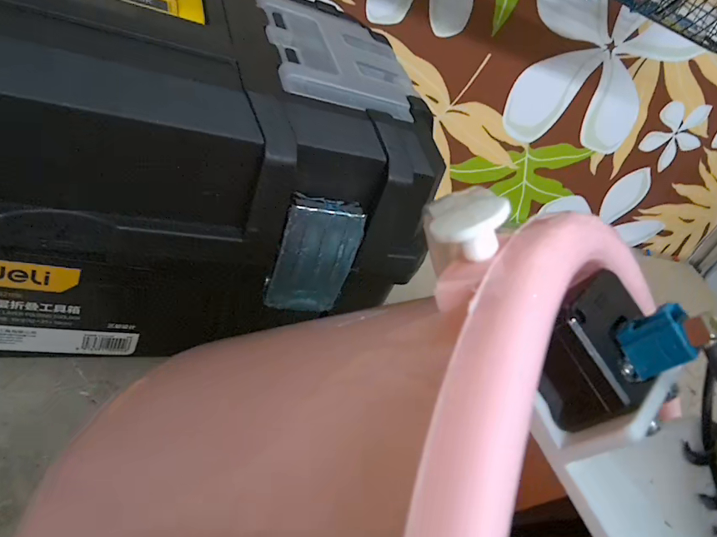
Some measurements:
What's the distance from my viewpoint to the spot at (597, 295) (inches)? 5.5
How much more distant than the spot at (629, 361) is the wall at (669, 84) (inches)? 19.5
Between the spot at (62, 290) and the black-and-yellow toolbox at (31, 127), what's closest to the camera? black-and-yellow toolbox at (31, 127)
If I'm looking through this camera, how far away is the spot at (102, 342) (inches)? 14.1
